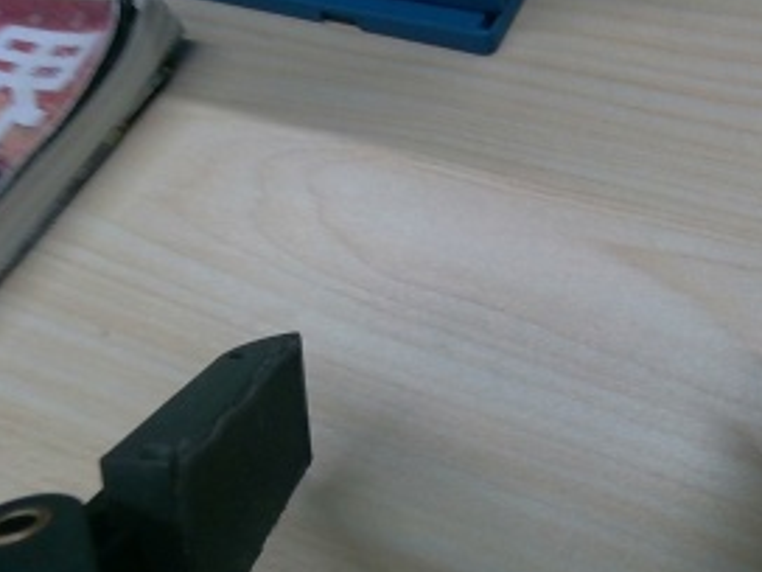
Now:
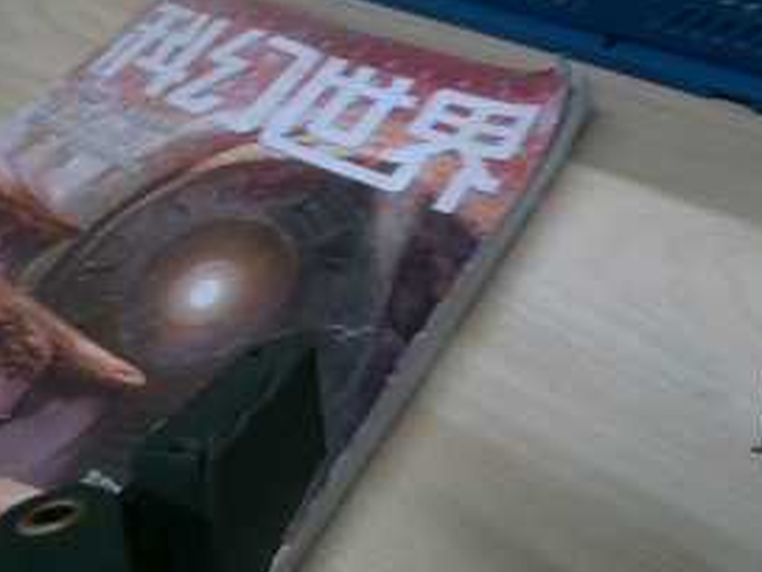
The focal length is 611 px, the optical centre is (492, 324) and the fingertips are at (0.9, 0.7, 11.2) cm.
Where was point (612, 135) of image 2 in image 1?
[216, 66]
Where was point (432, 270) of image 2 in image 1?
out of view
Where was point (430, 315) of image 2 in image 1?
out of view
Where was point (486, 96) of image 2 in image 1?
[54, 29]
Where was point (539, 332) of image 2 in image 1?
[98, 276]
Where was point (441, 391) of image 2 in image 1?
out of view
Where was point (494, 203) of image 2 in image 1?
[30, 135]
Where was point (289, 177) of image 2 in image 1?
out of view
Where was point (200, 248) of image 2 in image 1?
out of view
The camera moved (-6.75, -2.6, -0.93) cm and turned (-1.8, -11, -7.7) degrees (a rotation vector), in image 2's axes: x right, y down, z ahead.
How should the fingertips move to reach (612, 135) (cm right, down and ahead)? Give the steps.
Same point in image 1: (216, 66)
Lens distortion: small
Corrected for the turn = (216, 66) rotated by (1.8, 11, 7.7) degrees = (380, 34)
Parallax in x = 380 − 612 = -232 px
Pixels from centre = 380 − 492 = -112 px
Depth = (focal length × move right − pixels from centre × move ahead) / parallax = (611 × (-6.75) − (-112) × (-0.93)) / (-232) = (-4124.25 − 104.16) / (-232) = -4228.41 / (-232) = 18.2 cm
Right of the camera = (x − centre x) × depth / focal length = (612 − 492) × 18.2 / 611 = 3.6 cm
Down from the camera = (y − centre y) × depth / focal length = (135 − 324) × 18.2 / 611 = -5.6 cm
From the fingertips = (right, down, depth) − fingertips = (3.6, -5.6, 18.2) − (0.9, 0.7, 11.2) = (2.7, -6.3, 7.0) cm
Between the fingers? no
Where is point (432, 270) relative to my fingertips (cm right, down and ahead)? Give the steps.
Same point in image 1: out of view, so can't triangulate
Estimated depth ≈ 15.3 cm
Right of the camera = (x − centre x) × depth / focal length = (432 − 492) × 15.3 / 611 = -1.5 cm
Down from the camera = (y − centre y) × depth / focal length = (270 − 324) × 15.3 / 611 = -1.4 cm
From the fingertips = (right, down, depth) − fingertips = (-1.5, -1.4, 15.3) − (0.9, 0.7, 11.2) = (-2.4, -2.1, 4.1) cm
Between the fingers? no
